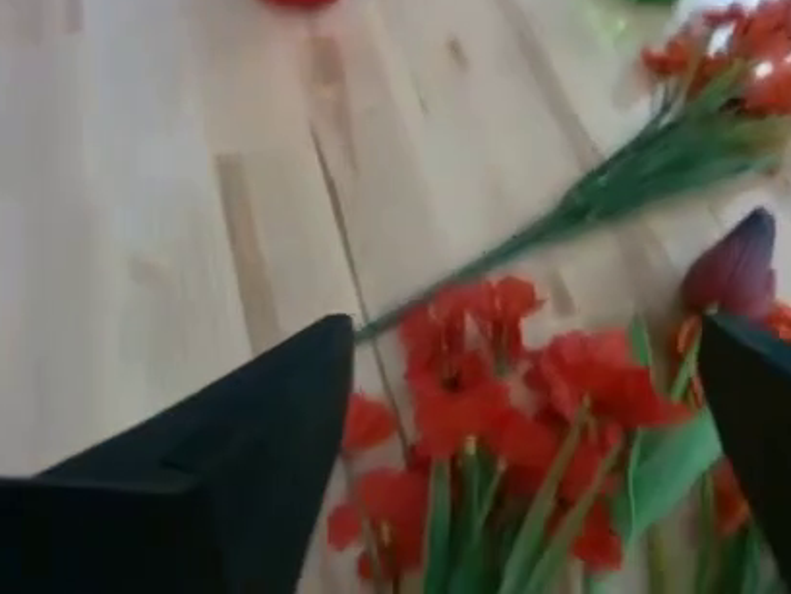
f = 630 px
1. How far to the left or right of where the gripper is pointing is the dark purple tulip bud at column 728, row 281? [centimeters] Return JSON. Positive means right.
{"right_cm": 8.9}
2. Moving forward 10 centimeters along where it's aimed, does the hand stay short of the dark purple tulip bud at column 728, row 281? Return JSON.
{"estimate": true}
